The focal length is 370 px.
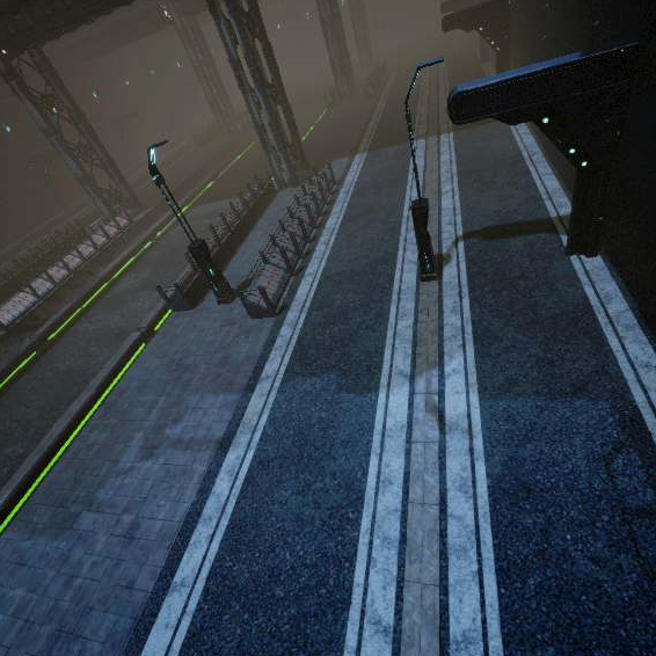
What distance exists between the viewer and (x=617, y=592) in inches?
204

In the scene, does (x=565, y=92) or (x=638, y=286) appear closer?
(x=565, y=92)

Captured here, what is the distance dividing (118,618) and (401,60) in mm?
55155

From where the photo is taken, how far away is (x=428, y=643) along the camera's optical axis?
17.6 ft

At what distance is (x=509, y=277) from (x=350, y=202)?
9548 mm

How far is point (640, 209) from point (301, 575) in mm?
10281

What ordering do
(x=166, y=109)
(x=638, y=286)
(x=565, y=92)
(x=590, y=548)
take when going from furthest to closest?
(x=166, y=109) > (x=638, y=286) > (x=565, y=92) > (x=590, y=548)

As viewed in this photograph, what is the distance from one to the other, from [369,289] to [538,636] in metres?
9.16

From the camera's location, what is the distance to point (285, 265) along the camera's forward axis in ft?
47.0

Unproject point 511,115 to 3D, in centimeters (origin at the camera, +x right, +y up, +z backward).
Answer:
(428, 495, -855)

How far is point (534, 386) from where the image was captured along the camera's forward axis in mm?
7885

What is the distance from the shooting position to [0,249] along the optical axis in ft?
102

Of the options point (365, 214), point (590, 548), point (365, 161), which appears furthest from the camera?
point (365, 161)

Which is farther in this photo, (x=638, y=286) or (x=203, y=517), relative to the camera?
(x=638, y=286)

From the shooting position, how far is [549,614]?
17.1 feet

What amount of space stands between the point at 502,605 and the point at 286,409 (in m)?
5.75

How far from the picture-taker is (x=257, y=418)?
9.49 metres

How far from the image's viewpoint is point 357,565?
6398 millimetres

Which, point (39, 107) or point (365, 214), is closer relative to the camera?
point (365, 214)

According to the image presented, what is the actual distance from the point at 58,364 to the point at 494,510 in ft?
59.7

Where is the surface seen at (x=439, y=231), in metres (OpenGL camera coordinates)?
(4.14, 3.58, -13.65)

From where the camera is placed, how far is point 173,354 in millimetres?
12745

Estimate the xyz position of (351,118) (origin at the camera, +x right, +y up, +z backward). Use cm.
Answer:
(196, 1717, -3034)
